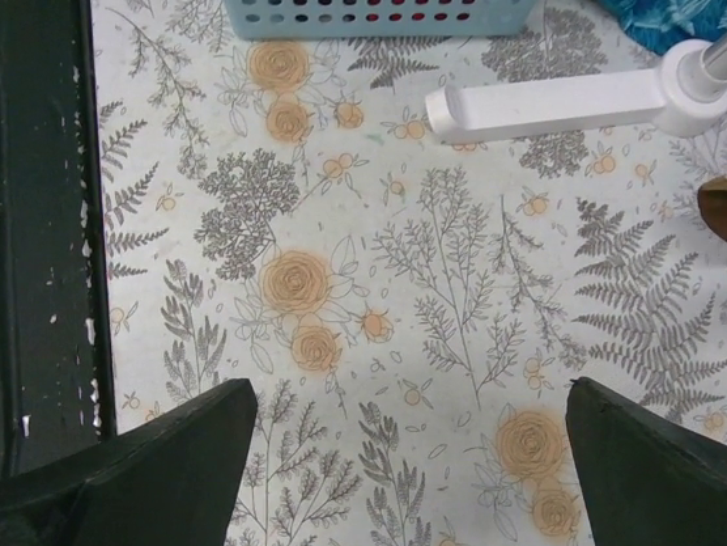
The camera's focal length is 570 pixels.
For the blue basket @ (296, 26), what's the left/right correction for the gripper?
0.072 m left
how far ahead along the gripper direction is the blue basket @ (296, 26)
0.287 m
